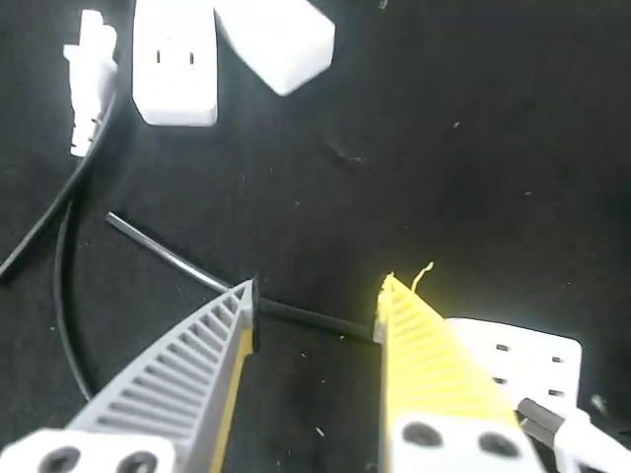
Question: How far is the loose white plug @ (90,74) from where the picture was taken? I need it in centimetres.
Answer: ~17.5 cm.

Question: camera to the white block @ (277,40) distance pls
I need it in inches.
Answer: ~7.0 in.

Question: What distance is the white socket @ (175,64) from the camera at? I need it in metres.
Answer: ~0.176 m.

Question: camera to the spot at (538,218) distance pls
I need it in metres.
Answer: ~0.202 m.

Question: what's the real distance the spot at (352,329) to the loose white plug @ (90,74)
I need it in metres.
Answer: ~0.143 m.

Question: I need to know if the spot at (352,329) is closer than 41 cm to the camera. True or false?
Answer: True.

